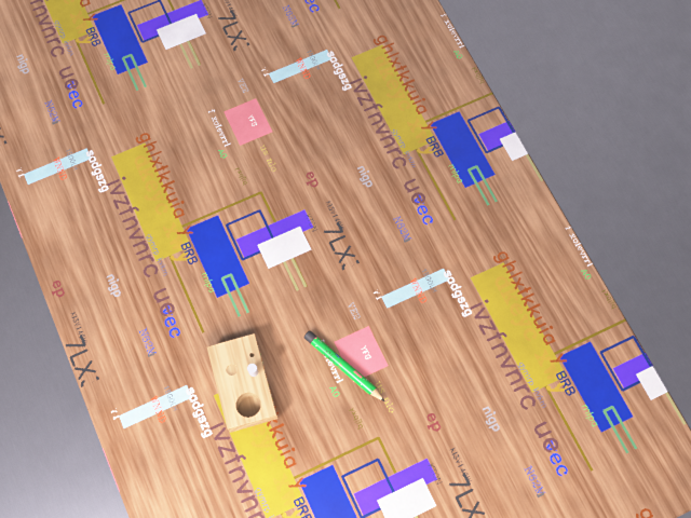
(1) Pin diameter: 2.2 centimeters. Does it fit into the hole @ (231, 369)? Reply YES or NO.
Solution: NO
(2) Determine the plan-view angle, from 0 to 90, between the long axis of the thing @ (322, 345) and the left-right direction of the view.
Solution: 41 degrees
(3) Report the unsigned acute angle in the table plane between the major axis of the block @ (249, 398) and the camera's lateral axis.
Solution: 74 degrees
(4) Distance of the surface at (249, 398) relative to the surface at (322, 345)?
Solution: 9.8 centimeters
